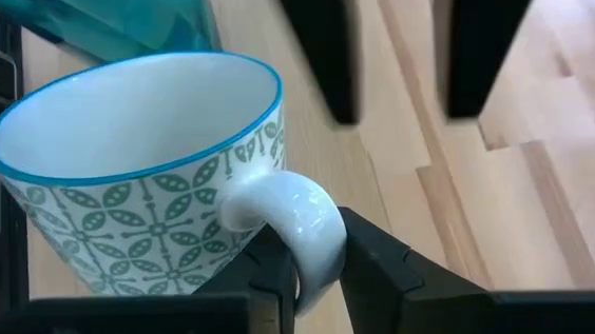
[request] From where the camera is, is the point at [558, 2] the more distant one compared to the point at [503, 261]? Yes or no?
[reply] Yes
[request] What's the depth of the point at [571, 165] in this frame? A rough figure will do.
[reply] About 0.26 m.
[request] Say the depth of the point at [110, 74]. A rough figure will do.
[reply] The depth is 0.13 m.
